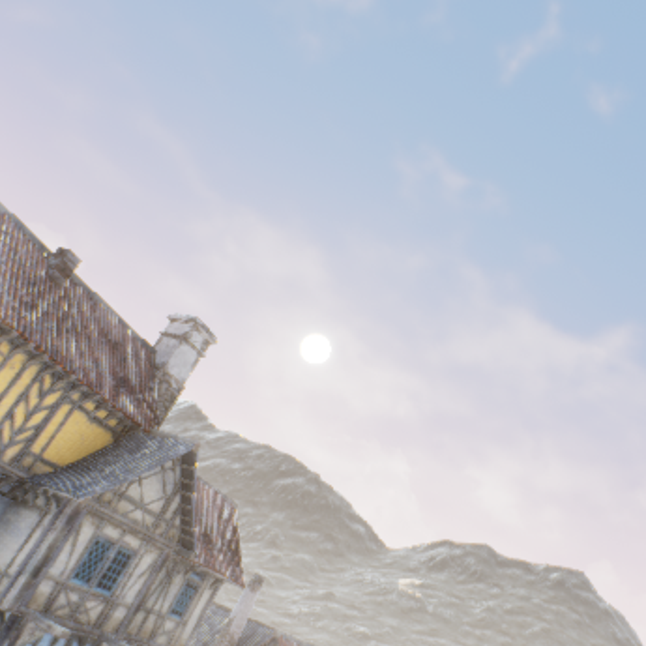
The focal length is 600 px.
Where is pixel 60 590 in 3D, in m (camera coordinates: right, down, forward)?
(-6.93, 7.39, 16.65)

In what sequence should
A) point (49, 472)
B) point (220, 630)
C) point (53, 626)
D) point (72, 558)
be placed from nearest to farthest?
point (53, 626), point (72, 558), point (49, 472), point (220, 630)

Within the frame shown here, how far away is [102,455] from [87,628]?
194 inches

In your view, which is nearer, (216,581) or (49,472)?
(49,472)

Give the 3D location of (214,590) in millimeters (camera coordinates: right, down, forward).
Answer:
(-4037, 10466, 22797)

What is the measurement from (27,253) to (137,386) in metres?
5.16

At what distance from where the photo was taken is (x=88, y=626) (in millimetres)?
17377

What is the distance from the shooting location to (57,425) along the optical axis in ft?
59.8

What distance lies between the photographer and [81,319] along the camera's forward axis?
19877mm

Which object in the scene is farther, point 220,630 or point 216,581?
point 220,630

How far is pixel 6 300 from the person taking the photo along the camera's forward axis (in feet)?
55.3

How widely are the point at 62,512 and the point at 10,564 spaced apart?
1743mm

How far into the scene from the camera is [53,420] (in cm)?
1812

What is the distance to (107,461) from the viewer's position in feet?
61.2

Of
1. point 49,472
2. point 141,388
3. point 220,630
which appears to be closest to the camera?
point 49,472

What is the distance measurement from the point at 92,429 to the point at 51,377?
2.21 meters

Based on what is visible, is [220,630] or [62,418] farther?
[220,630]

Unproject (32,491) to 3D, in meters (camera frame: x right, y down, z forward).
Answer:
(-7.83, 4.85, 17.50)

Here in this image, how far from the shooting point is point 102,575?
1763 cm

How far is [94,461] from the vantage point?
18802 millimetres

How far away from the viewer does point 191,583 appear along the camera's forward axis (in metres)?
21.9

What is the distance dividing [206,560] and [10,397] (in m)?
9.22

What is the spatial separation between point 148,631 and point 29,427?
8.52 metres
